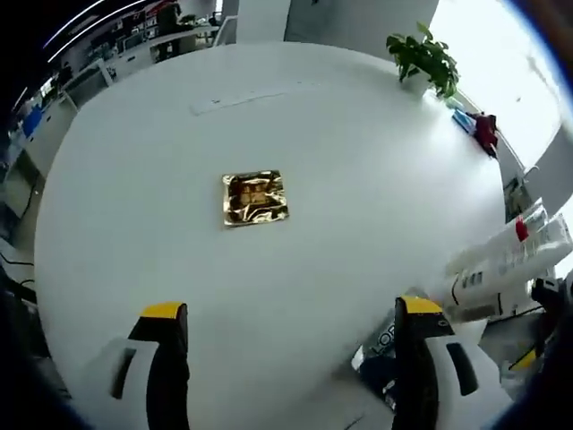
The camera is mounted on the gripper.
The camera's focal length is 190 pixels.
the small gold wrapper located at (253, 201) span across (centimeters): 6.3
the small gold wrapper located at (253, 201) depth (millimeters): 188
